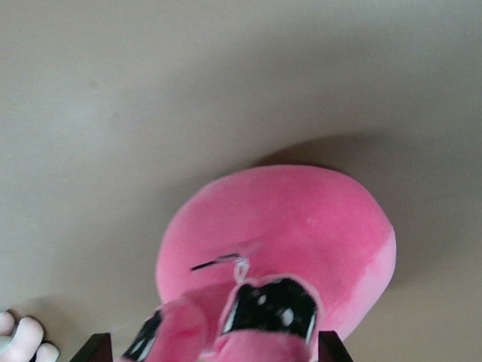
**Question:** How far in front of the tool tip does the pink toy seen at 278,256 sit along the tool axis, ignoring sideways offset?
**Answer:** 4.3 centimetres.

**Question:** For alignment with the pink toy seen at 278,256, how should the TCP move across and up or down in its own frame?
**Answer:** Right: 3.4 centimetres, up: 2.8 centimetres.

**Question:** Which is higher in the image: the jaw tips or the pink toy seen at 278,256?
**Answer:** The pink toy seen at 278,256.

